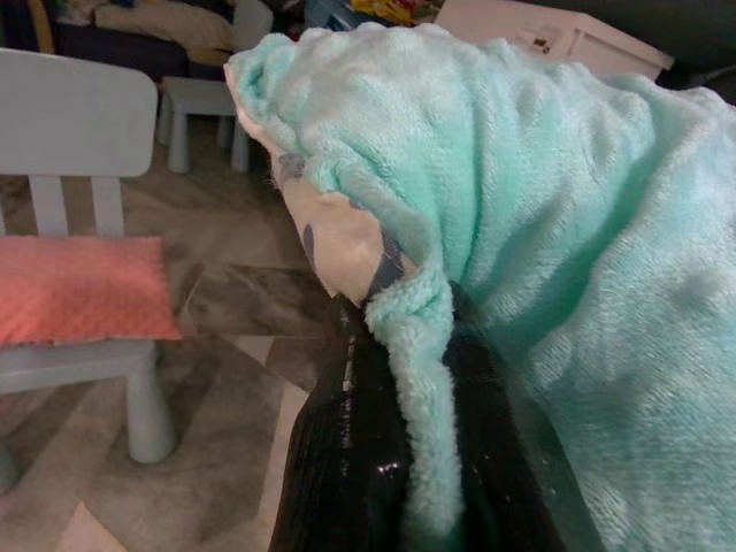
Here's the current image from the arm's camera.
Pixel x=110, y=355 vs pixel x=90, y=466: is the first one nearer the camera? (yes/no) yes
Give me the range from the camera to pixel x=690, y=262. Answer in meters. Tell me briefly. Somewhere near 0.085m.
Let me know the depth of pixel x=373, y=60. Answer in meters. Tell me briefly. It's roughly 0.113m from the lens.
Give me the range from the camera to pixel x=692, y=414. Answer in meters. Tell me briefly. Close to 0.069m.
Guess how far pixel x=692, y=314 is from the lens. Answer in meters. Tell me briefly. 0.077m, roughly.
Camera-to-pixel x=79, y=399 range, in meters? Tell me briefly. Around 1.014m.
Tell me the distance between pixel x=690, y=262 and pixel x=90, y=466. Answer in meters. Tell me briefly. approx 1.095m
